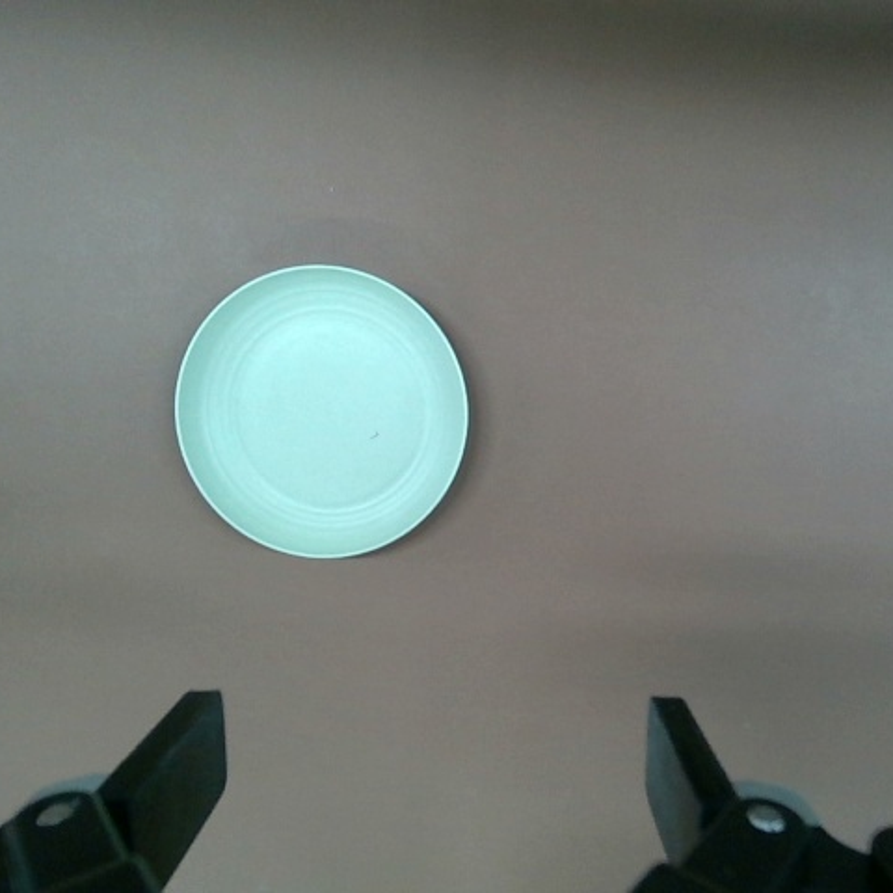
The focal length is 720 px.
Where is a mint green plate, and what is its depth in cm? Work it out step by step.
Location: (322, 410)
Opposite edges: (176, 400), (467, 423)
Size in the image = √((467 - 176)² + (423 - 400)²) = 292 px
Real size ≈ 22.6 cm
Depth = focal length × real size / size in the image = 720 × 22.6 / 292 = 55.7 cm
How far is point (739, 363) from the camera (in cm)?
57.3
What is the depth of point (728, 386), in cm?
57.5
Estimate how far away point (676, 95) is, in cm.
55.4
